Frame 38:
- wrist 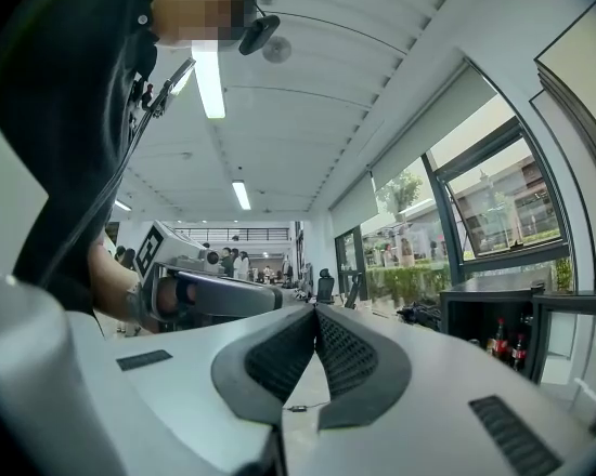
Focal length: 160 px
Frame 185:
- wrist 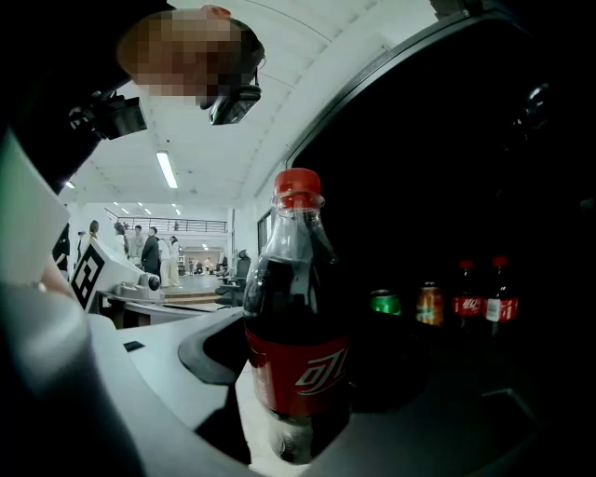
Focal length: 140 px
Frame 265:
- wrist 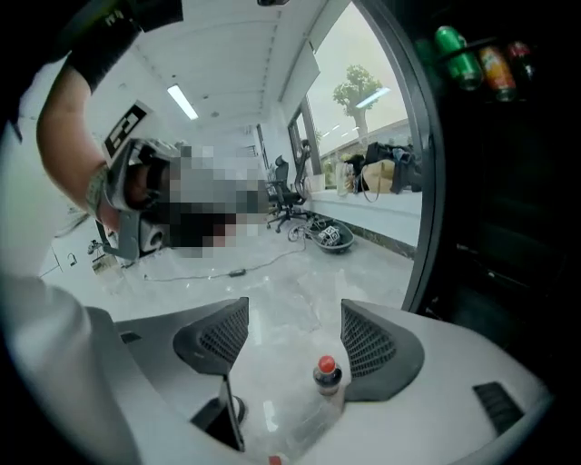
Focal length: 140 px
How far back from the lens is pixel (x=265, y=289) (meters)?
0.78
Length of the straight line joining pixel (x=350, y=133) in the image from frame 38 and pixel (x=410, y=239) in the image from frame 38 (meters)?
1.58
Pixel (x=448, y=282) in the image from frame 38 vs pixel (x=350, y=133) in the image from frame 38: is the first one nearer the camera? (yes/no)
Yes
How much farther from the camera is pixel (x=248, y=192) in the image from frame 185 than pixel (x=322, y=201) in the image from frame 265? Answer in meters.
1.74
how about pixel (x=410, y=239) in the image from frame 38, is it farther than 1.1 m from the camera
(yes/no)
Yes
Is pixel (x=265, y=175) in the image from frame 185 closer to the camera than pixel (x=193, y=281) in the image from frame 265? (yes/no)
No
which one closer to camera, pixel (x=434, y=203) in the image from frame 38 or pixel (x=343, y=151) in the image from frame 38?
pixel (x=434, y=203) in the image from frame 38
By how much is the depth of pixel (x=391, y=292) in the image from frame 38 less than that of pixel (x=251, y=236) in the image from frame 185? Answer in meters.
1.22
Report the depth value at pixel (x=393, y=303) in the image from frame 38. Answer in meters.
1.92
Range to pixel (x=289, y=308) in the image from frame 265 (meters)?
0.62
